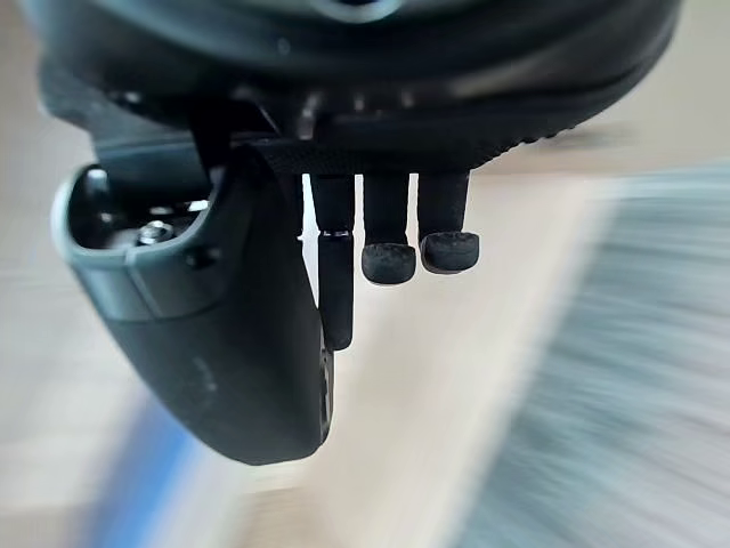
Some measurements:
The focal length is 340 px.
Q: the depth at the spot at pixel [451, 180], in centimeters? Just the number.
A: 12
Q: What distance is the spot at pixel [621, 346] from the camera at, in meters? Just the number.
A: 0.55
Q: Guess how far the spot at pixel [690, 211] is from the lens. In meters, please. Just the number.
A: 0.54
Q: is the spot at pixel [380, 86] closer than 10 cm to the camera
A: Yep.
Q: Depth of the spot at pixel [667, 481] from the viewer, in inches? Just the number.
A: 18
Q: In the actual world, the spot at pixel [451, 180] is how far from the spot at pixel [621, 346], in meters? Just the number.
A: 0.58
